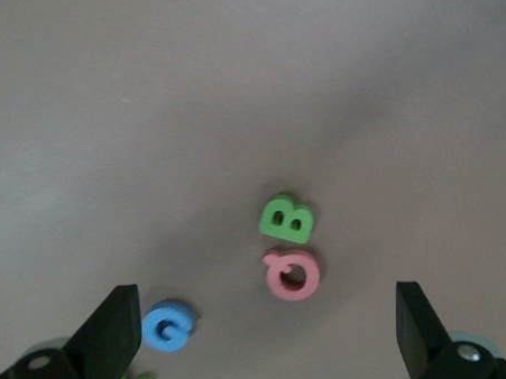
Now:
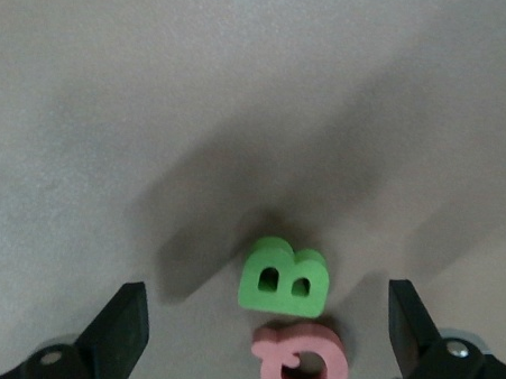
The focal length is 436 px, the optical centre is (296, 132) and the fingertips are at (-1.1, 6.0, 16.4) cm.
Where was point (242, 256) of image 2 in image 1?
[264, 204]
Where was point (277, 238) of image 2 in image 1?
[285, 195]
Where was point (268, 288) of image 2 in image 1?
[276, 223]
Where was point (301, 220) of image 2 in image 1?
[300, 186]
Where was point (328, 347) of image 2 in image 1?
[308, 263]
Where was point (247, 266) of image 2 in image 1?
[265, 209]
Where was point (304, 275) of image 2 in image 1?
[298, 217]
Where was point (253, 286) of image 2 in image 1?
[267, 221]
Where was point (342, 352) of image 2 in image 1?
[317, 267]
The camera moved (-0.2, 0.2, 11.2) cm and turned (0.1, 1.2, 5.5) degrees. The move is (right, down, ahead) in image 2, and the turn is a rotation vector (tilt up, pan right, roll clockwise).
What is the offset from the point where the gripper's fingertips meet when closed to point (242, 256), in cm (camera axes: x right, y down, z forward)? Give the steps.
In image 1: (264, 204)
Lens distortion: small
Corrected for the turn = (264, 204) rotated by (-0.1, -1.2, -5.5) degrees = (262, 208)
Shift in y = 208 - 256 = -48 px
Pixels from centre = 208 - 132 = 76 px
Depth = (focal length * move down - pixels from centre * move ahead) / shift = (436 * 0.2 - 76 * 11.2) / (-48) = (87.2 - 851.2) / (-48) = -764 / (-48) = 15.9 cm
Right of the camera = (x - centre x) * depth / focal length = (242 - 296) * 15.9 / 436 = -2.0 cm
Down from the camera = (y - centre y) * depth / focal length = (256 - 132) * 15.9 / 436 = 4.5 cm
Offset = (right, down, depth) - fingertips = (-2.0, 4.5, 15.9) - (-1.1, 6.0, 16.4) = (-0.9, -1.5, -0.5) cm
If I closed now, would that point be between the fingertips? maybe
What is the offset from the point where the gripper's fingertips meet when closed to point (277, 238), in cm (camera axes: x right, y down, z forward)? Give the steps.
In image 1: (285, 195)
Lens distortion: small
Corrected for the turn = (285, 195) rotated by (-0.1, -1.2, -5.5) degrees = (282, 197)
Shift in y = 197 - 238 = -41 px
Pixels from centre = 197 - 132 = 65 px
Depth = (focal length * move down - pixels from centre * move ahead) / shift = (436 * 0.2 - 65 * 11.2) / (-41) = (87.2 - 728) / (-41) = -640.8 / (-41) = 15.6 cm
Right of the camera = (x - centre x) * depth / focal length = (277 - 296) * 15.6 / 436 = -0.7 cm
Down from the camera = (y - centre y) * depth / focal length = (238 - 132) * 15.6 / 436 = 3.8 cm
Offset = (right, down, depth) - fingertips = (-0.7, 3.8, 15.6) - (-1.1, 6.0, 16.4) = (0.4, -2.2, -0.8) cm
If I closed now, would that point be between the fingertips? no
